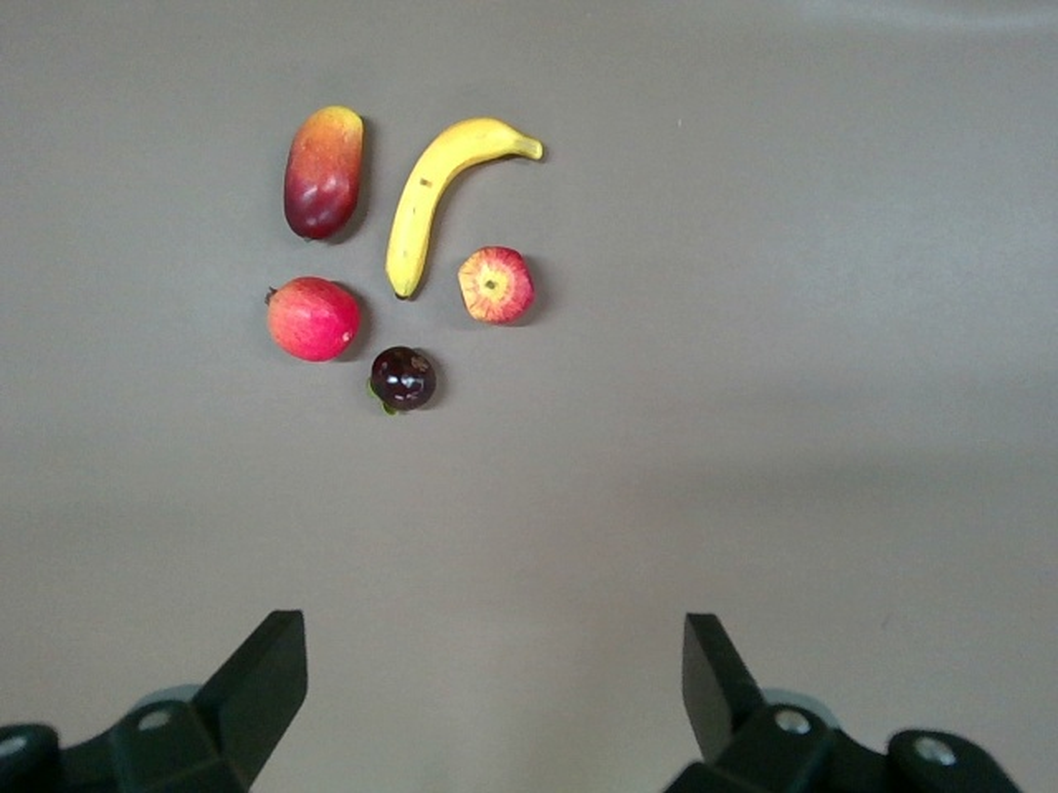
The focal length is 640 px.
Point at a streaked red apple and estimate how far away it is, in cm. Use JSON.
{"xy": [493, 276], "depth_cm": 55.5}
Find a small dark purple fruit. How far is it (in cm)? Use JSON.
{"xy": [402, 380], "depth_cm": 58.2}
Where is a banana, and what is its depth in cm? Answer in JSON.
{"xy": [471, 141], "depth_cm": 57.0}
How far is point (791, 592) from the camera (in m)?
0.64
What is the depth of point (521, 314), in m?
0.57
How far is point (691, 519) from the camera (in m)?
0.63
